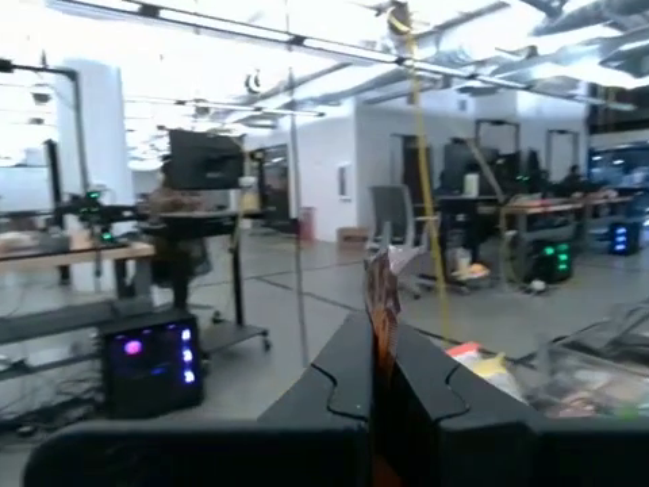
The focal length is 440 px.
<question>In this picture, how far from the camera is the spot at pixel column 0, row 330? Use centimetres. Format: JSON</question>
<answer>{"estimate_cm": 203.7}</answer>
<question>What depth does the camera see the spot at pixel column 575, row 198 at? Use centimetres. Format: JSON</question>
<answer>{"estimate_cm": 506.2}</answer>
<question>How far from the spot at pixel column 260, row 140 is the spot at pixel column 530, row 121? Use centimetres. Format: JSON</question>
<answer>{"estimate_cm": 339.8}</answer>
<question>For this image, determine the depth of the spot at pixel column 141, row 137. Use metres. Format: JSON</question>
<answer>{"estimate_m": 4.448}</answer>
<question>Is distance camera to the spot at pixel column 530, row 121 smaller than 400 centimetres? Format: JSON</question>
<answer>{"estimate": false}</answer>
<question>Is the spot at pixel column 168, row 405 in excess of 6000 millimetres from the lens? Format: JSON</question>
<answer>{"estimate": false}</answer>
